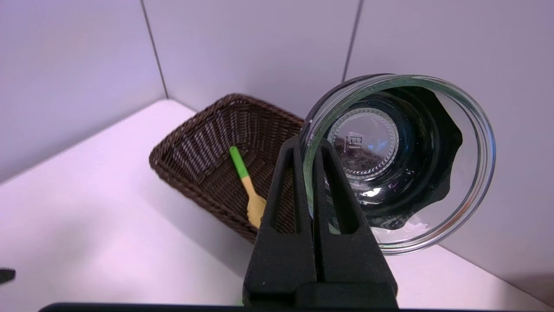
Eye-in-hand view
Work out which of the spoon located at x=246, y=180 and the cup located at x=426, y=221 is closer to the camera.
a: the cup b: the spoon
a: the cup
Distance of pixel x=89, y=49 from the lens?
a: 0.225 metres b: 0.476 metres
b: 0.476 metres
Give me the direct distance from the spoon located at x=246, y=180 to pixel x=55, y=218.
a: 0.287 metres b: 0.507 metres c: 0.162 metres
a: 0.287 metres
